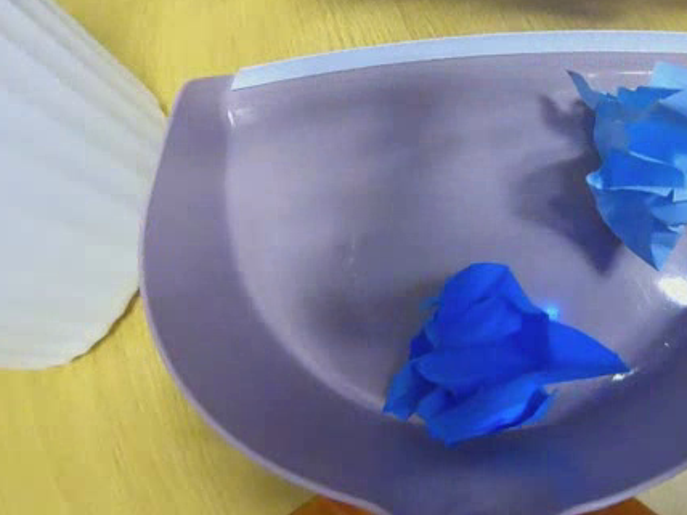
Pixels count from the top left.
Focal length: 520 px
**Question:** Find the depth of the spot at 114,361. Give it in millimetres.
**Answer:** The camera is 210 mm from the spot at 114,361.

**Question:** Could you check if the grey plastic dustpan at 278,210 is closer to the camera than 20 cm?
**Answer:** Yes

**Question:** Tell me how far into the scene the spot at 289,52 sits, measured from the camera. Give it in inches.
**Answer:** Approximately 8.9 in.

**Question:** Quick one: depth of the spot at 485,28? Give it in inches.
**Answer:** 7.9 in.

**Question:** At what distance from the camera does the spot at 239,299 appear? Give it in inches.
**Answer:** 6.1 in, roughly.

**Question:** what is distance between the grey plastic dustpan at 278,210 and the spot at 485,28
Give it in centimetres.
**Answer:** They're about 13.2 cm apart.

